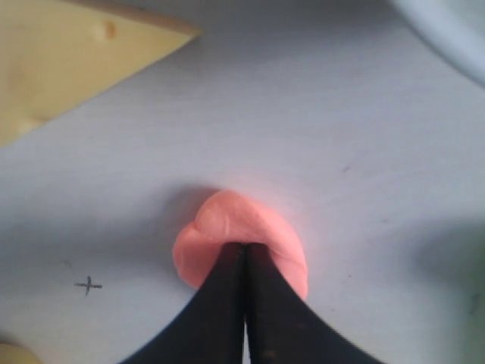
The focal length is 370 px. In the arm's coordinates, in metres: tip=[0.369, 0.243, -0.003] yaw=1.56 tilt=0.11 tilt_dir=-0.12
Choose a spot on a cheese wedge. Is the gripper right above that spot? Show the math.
Cheese wedge: at (69, 61)
Where the gripper would land: (245, 233)
Error right in the image: about -0.042 m
Error up in the image: about 0.066 m
Image right, in the arm's axes = (cos(yaw), sin(yaw)) = (cos(1.56), sin(1.56)) = (0.011, 1.000)
Image up, in the arm's axes = (-sin(yaw), cos(yaw)) = (-1.000, 0.011)
Move = error right * image right + error up * image up = -0.042 * (0.011, 1.000) + 0.066 * (-1.000, 0.011) = (-0.066, -0.041) m
Goal = tip + move = (0.369, 0.243) + (-0.066, -0.041) = (0.303, 0.202) m
Distance to move = sqrt((-0.066)^2 + (-0.041)^2) = 0.078 m
Lined up (within 0.02 m)? 0.078 >= 0.02, so no
